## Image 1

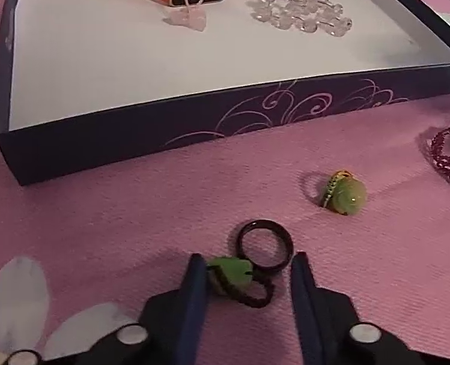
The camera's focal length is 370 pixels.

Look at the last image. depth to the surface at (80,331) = 4.3 inches
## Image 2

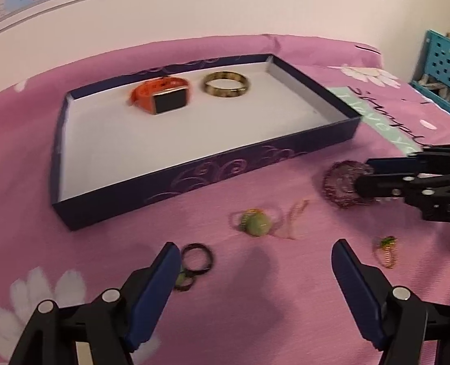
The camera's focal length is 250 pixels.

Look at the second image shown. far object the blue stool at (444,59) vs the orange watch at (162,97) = the blue stool
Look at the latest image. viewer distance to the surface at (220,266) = 6.0 inches
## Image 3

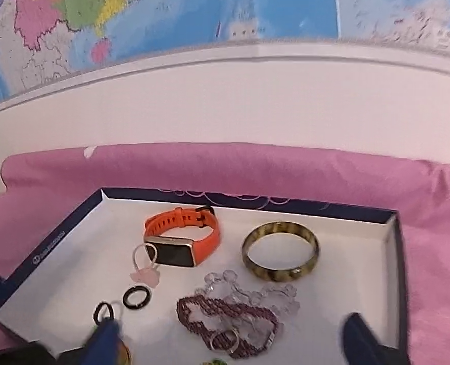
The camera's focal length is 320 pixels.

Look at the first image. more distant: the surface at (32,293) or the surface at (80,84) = the surface at (80,84)
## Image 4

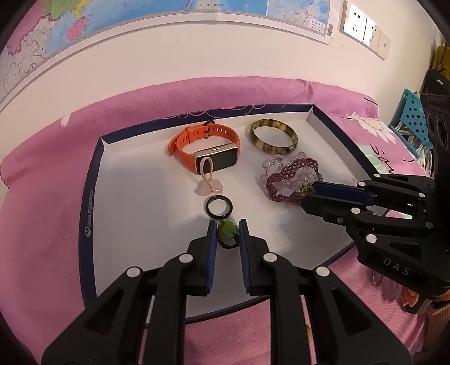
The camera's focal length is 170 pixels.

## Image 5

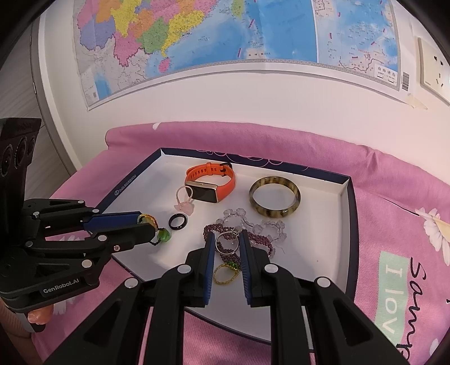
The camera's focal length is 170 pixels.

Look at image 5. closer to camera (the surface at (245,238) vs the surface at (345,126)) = the surface at (245,238)
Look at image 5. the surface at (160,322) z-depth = 1.8 inches
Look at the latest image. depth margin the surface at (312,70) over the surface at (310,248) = 1.0 inches
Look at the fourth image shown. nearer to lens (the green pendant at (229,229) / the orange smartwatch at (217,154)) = the green pendant
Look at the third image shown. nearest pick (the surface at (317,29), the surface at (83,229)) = the surface at (317,29)
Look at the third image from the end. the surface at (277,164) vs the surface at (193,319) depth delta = 4.9 inches
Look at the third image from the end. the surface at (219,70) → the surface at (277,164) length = 4.6 inches
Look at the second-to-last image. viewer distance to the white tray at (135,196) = 5.6 inches
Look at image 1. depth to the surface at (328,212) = 6.0 inches
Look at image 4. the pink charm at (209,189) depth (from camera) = 6.0 inches
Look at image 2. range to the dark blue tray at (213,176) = 7.6 inches
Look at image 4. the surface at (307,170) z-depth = 6.3 inches
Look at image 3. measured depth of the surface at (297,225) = 9.9 inches
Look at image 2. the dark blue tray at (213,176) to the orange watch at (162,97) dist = 4.7 inches
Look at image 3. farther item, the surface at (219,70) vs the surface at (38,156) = the surface at (38,156)
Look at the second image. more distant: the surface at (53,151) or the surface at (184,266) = the surface at (53,151)
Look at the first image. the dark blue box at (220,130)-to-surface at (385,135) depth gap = 1.0 inches
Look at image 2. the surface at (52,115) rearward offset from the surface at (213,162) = 3.6 inches
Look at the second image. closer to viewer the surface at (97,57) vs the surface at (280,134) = the surface at (280,134)
